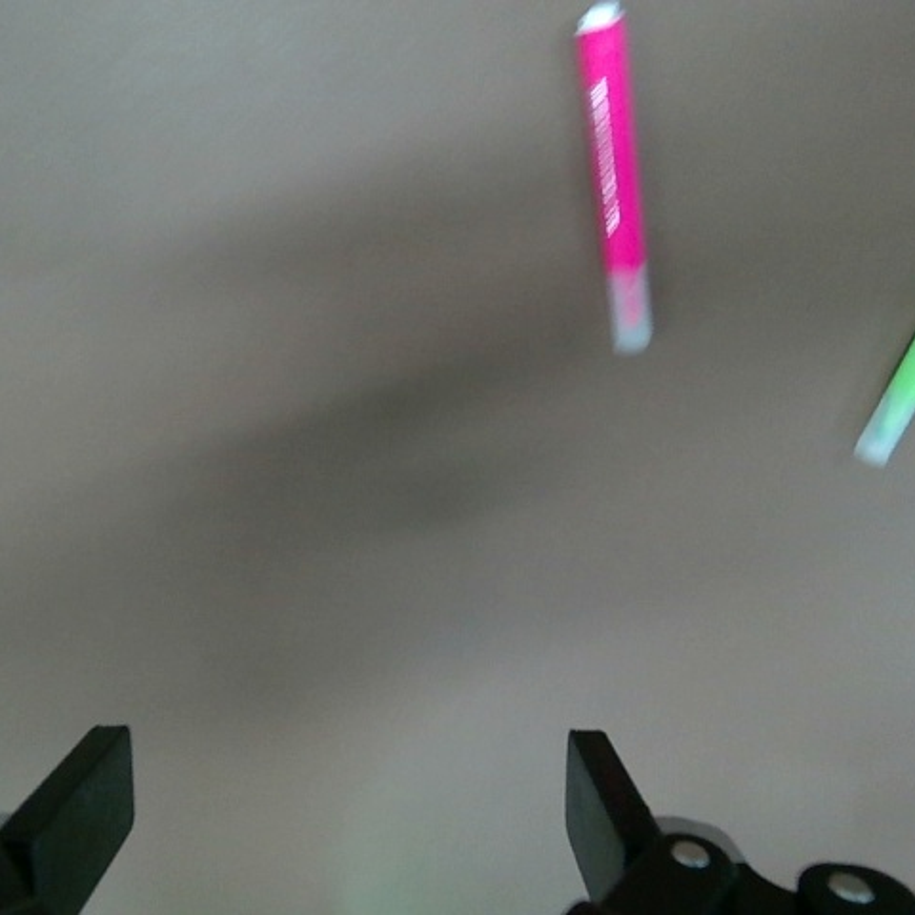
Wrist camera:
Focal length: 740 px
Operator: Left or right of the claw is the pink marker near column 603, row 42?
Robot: right
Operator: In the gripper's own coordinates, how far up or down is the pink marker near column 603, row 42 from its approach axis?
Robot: 20.9 centimetres up
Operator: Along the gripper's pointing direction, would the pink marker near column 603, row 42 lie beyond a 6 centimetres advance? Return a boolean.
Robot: true
